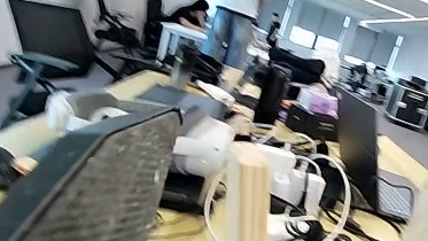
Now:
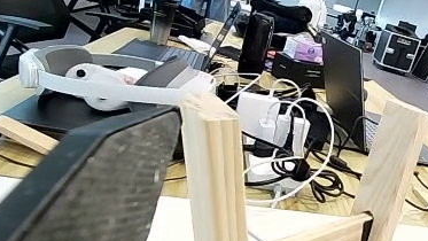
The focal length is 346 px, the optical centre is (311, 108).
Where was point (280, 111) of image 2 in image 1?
[295, 167]
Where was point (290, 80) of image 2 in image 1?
[305, 135]
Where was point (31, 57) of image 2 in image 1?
[61, 102]
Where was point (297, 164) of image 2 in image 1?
[312, 226]
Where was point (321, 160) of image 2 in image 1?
[335, 221]
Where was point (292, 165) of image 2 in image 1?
[306, 227]
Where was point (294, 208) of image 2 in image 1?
out of view
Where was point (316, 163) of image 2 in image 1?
[329, 224]
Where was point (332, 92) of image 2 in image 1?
[346, 148]
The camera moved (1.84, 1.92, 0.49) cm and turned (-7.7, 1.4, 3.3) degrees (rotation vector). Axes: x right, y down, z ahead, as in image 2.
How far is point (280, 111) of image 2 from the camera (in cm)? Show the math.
In image 1: (295, 167)
Lens distortion: small
With the camera's turn undone = (295, 167) rotated by (7.7, -1.4, -3.3) degrees = (289, 121)
Shift in y = 121 − 111 = 10 px
Pixels from centre = 121 − 108 = 13 px
Depth = (focal length × move down − pixels from centre × move ahead) ÷ shift = (346 × 1.92 − 13 × 0.49) ÷ 10 = (664.32 − 6.37) ÷ 10 = 657.95 ÷ 10 = 65.8 cm
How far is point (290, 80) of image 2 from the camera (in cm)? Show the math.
In image 1: (305, 135)
Lens distortion: small
With the camera's turn undone = (305, 135) rotated by (7.7, -1.4, -3.3) degrees = (297, 89)
Shift in y = 89 − 80 = 9 px, too small to triangulate
Depth ≈ 127.7 cm
